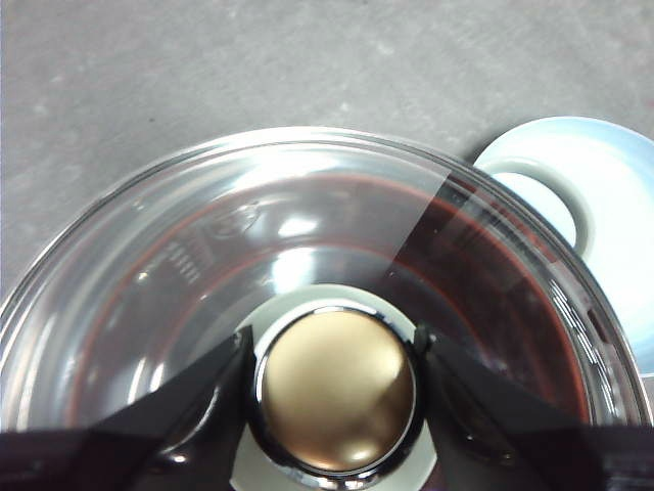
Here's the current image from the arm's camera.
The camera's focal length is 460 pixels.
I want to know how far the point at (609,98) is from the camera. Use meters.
~0.419 m.
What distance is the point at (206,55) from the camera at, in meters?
~0.412 m.
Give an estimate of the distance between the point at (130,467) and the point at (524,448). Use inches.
~2.3 in.
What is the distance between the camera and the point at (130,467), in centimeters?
~6.7 cm.
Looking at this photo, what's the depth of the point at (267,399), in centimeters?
~10.9 cm.
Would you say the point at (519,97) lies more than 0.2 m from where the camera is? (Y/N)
Y.
